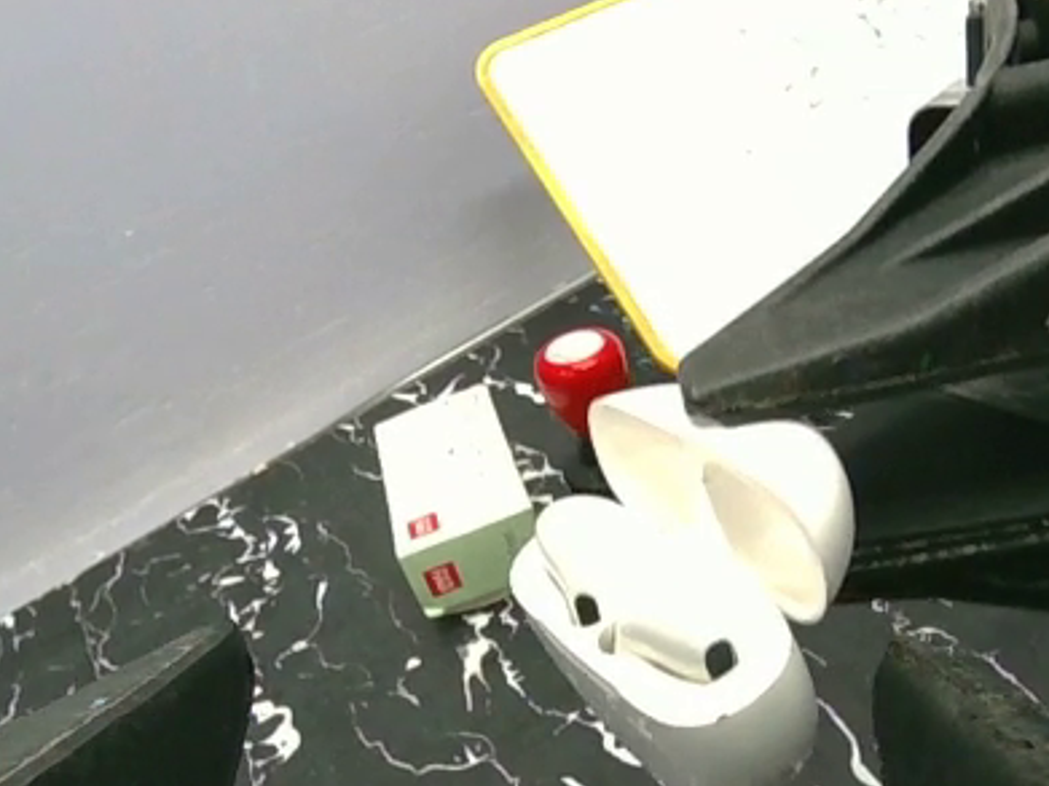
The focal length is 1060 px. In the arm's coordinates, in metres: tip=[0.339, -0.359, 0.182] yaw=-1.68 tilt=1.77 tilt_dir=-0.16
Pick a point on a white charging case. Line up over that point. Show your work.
White charging case: at (661, 591)
Where the gripper would land: (555, 663)
Error right in the image: about 0.018 m
Error up in the image: about -0.010 m (as if seen from straight overhead; perspective puts the point's pixel above the landing spot)
Image right, in the arm's axes = (cos(yaw), sin(yaw)) = (cos(-1.68), sin(-1.68)) = (-0.109, -0.994)
Image up, in the arm's axes = (-sin(yaw), cos(yaw)) = (0.994, -0.109)
Move = error right * image right + error up * image up = 0.018 * (-0.109, -0.994) + (-0.010) * (0.994, -0.109) = (-0.012, -0.017) m
Target = tip + move = (0.339, -0.359) + (-0.012, -0.017) = (0.327, -0.376) m
Length of the move = sqrt((-0.012)^2 + (-0.017)^2) = 0.021 m
Lined up already (within 0.02 m)? 0.021 >= 0.02, so no
